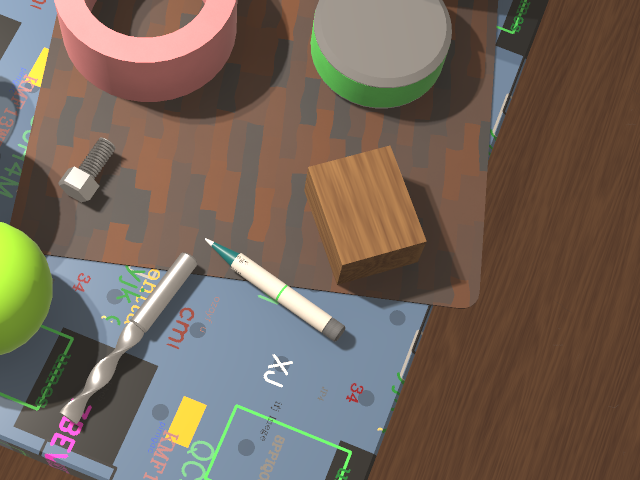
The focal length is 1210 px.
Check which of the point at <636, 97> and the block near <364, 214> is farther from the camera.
the point at <636, 97>

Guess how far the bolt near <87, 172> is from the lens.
about 70.6cm

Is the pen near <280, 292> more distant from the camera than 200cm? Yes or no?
no

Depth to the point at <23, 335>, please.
about 64.3cm

